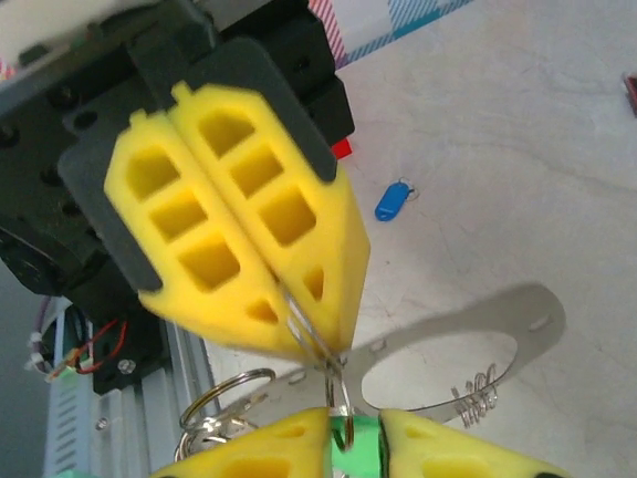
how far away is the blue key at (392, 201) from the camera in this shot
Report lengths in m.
0.418 m.

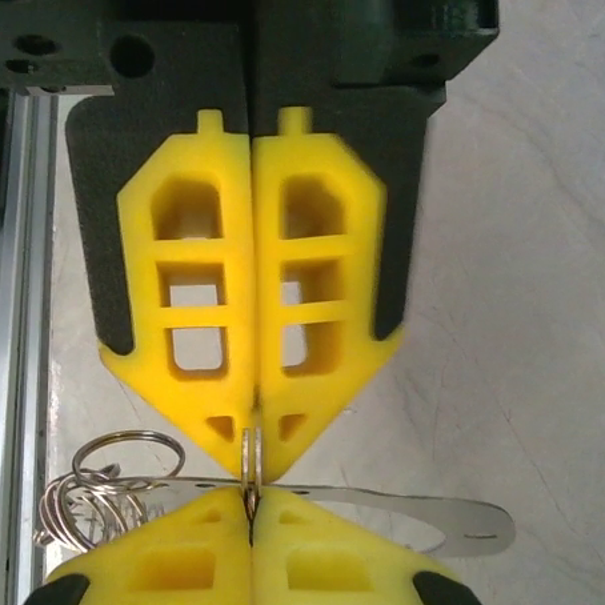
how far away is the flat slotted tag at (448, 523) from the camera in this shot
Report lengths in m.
0.264 m.

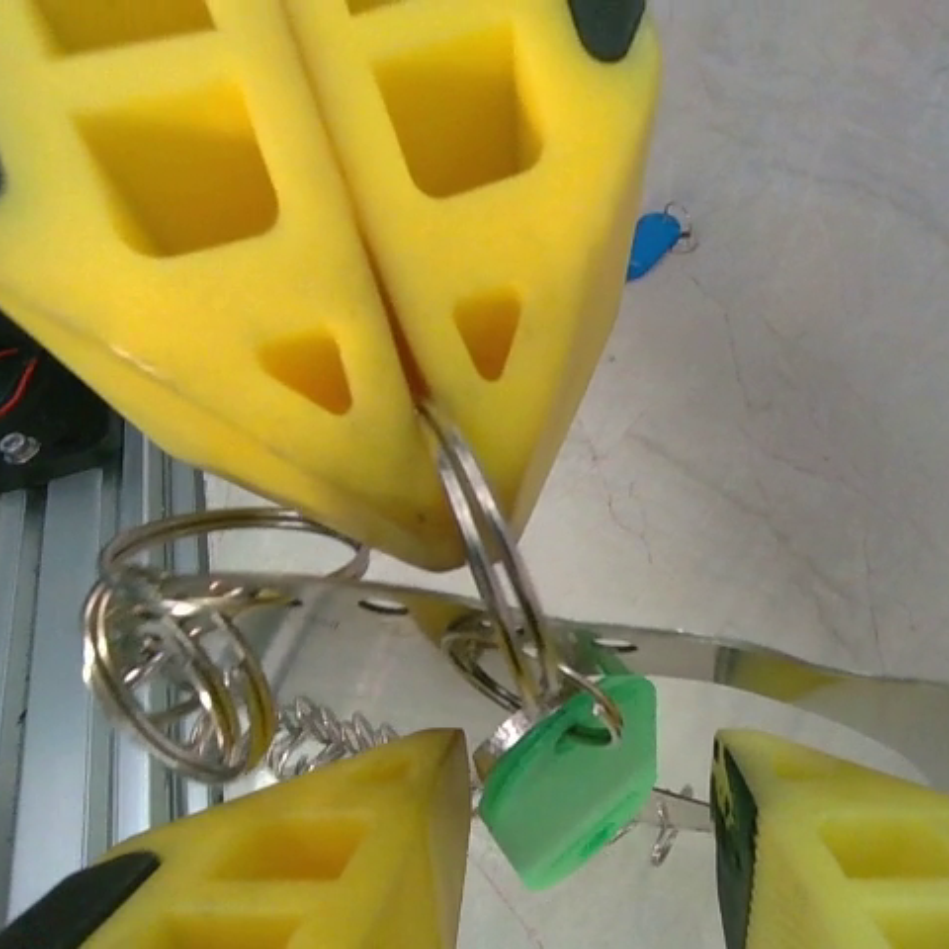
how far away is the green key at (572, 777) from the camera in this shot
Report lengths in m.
0.099 m.

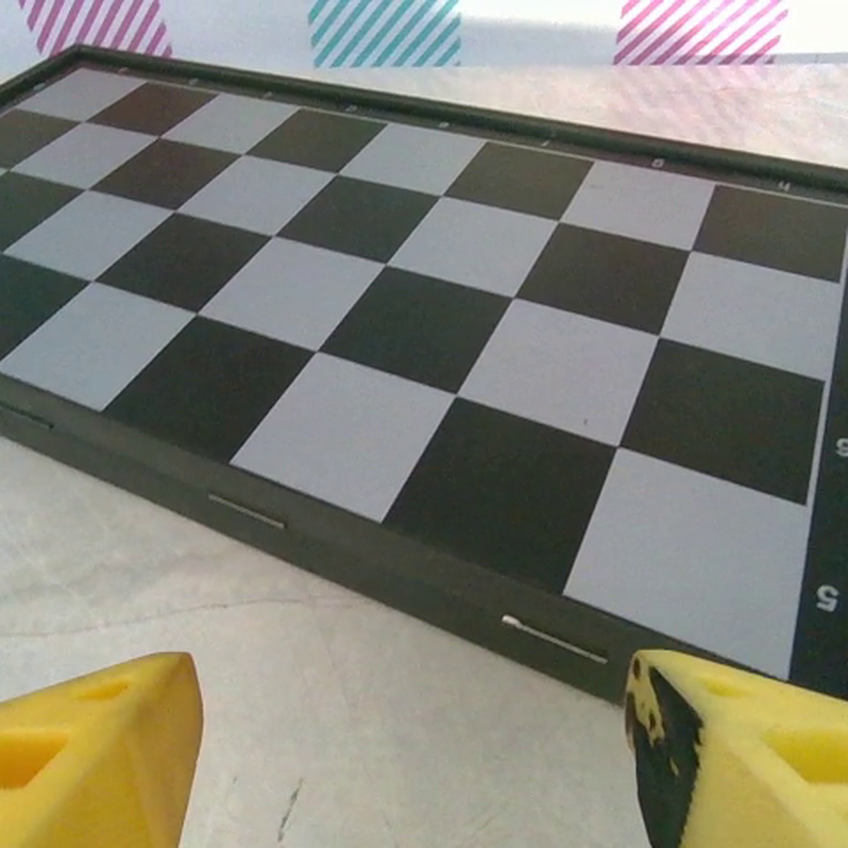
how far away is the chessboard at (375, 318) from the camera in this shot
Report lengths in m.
0.191 m.

